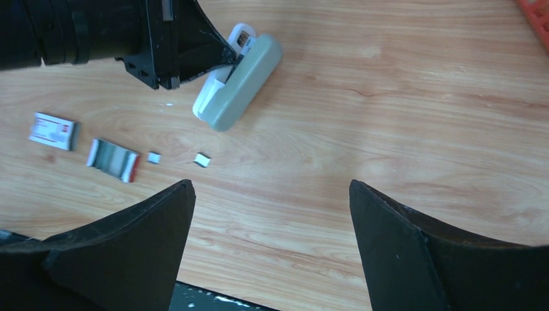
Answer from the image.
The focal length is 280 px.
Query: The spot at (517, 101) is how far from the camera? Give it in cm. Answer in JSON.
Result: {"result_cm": 26.0}
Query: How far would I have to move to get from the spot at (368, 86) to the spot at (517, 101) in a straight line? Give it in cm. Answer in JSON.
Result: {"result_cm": 13.7}
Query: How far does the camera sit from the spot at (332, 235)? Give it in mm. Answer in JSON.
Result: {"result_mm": 297}
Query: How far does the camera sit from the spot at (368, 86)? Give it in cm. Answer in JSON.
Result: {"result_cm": 29.1}
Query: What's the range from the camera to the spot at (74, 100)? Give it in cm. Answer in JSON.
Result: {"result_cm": 37.7}
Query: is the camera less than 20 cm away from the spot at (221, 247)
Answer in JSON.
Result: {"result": false}
